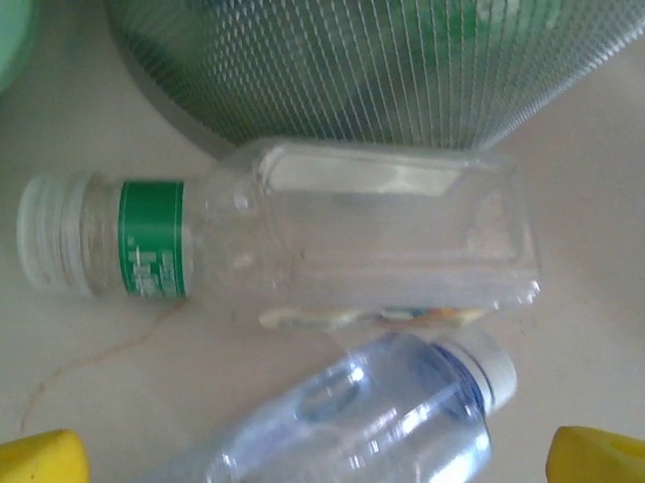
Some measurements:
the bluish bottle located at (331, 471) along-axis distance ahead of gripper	5.4 centimetres.
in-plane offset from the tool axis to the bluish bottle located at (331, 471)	Right: 0.7 centimetres, down: 6.6 centimetres.
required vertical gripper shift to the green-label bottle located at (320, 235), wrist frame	Up: 2.3 centimetres.
